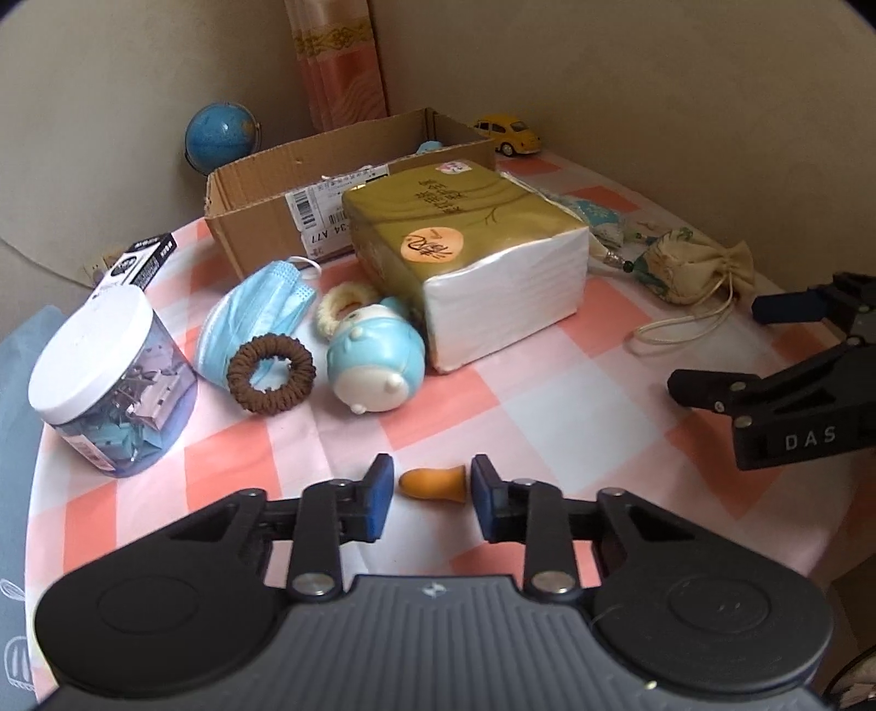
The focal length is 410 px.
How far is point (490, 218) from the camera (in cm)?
19.4
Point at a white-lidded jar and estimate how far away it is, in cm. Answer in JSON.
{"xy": [110, 381], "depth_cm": 15.5}
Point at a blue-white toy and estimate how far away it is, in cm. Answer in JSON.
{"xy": [375, 356], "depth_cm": 16.8}
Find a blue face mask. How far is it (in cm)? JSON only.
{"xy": [272, 299], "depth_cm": 21.8}
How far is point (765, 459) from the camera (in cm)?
10.5
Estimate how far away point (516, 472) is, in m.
0.168
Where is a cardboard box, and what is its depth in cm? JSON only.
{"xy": [257, 210], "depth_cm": 24.5}
